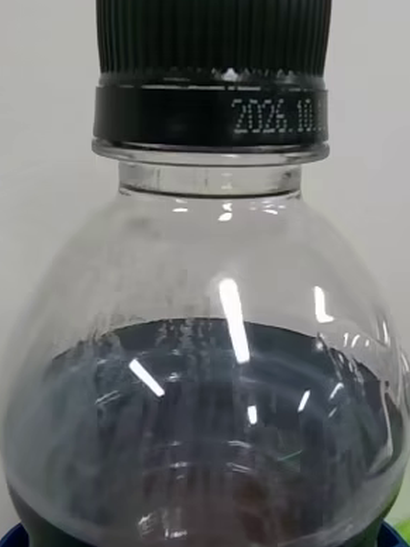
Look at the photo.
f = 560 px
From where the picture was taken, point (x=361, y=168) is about 0.213 m away.
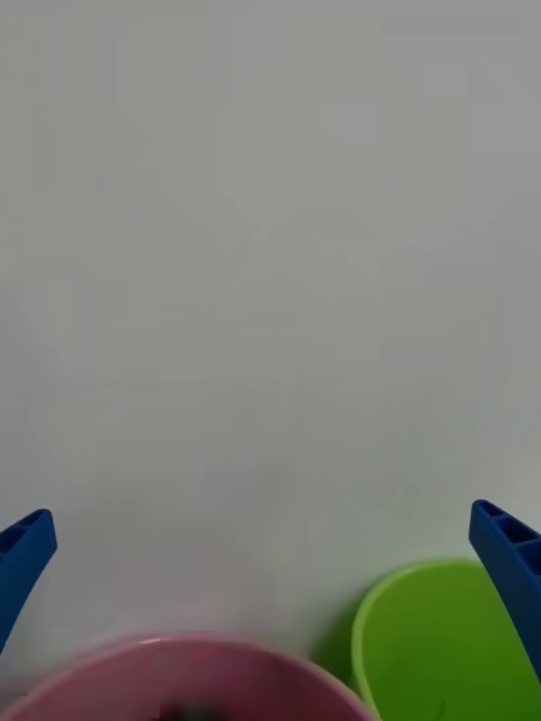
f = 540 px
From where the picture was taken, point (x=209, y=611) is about 0.243 m away.
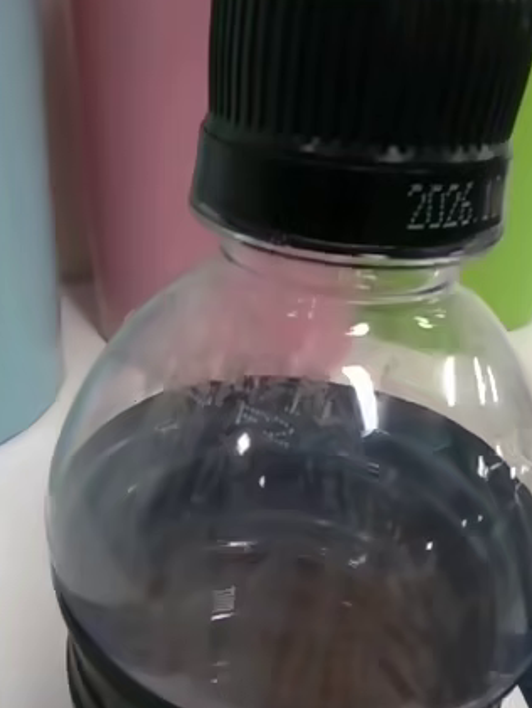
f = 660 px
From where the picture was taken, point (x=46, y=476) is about 0.273 m away.
